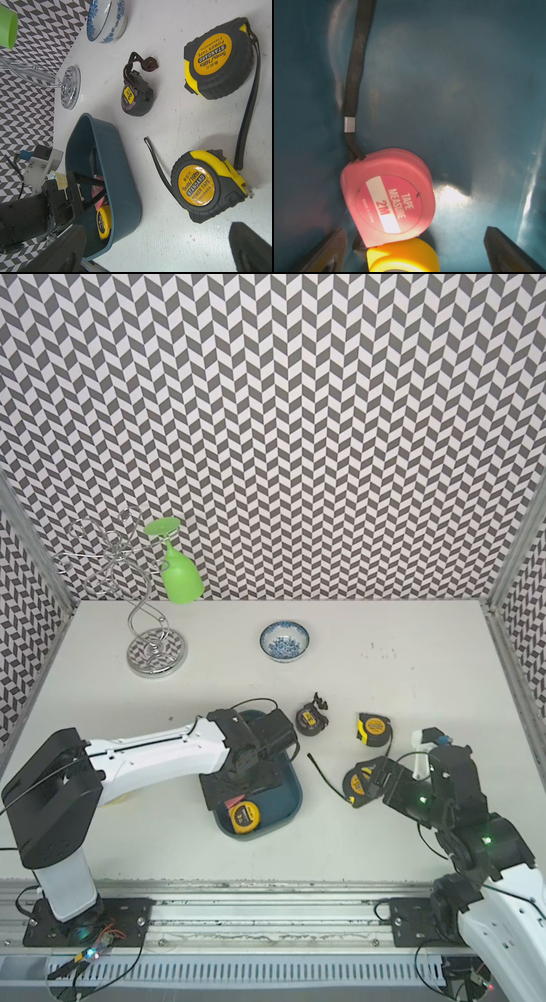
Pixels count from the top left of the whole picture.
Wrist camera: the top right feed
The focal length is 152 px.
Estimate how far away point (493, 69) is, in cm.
8.9
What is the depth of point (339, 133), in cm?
10.7
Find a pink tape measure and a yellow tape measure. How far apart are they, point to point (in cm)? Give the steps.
Pink tape measure: pixel (387, 197), depth ≈ 10.5 cm
Yellow tape measure: pixel (402, 257), depth ≈ 11.7 cm
Offset across the image ≈ 4.7 cm
Depth offset = 11.7 - 10.5 = 1.2 cm
Total distance = √(offset across the image² + depth offset²) = √(4.7² + 1.2²) = 4.9 cm
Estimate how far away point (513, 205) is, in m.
0.12
